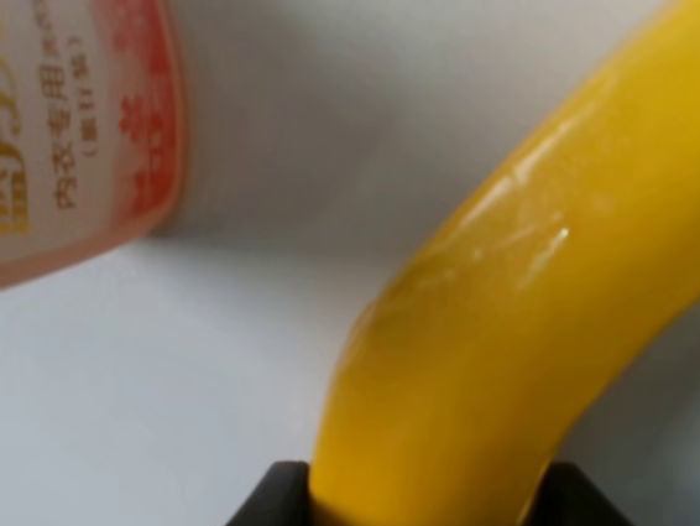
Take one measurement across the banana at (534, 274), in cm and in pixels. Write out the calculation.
Physical span ≈ 2.9 cm
Edges: (456, 210), (634, 357)
Span in the image = sqrt((634 - 456)^2 + (357 - 210)^2) = 231 px
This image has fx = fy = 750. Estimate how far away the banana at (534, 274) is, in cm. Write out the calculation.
Depth = focal length * physical span / span in the image = 750 * 2.9 / 231 = 9.4 cm
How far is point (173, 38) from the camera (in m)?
0.117
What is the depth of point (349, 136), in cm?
11.8
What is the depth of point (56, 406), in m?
0.152
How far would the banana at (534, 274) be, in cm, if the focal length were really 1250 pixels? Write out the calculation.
Depth = focal length * physical span / span in the image = 1250 * 2.9 / 231 = 15.7 cm
